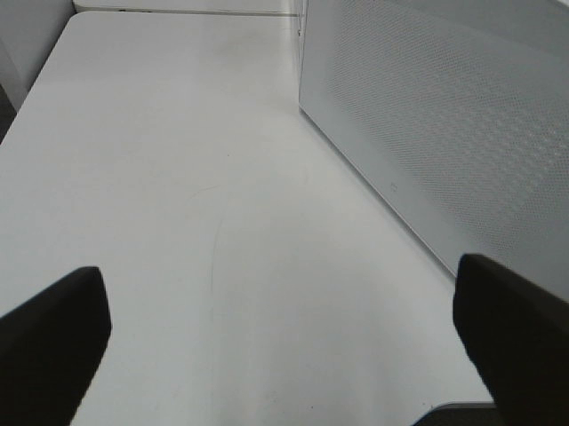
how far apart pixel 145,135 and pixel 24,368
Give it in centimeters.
45.5
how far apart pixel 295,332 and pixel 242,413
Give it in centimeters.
7.4
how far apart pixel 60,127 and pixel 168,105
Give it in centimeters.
12.7
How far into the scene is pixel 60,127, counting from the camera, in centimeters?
51.8
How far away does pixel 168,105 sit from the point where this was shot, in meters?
0.551
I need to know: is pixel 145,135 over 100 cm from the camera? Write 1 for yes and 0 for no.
0
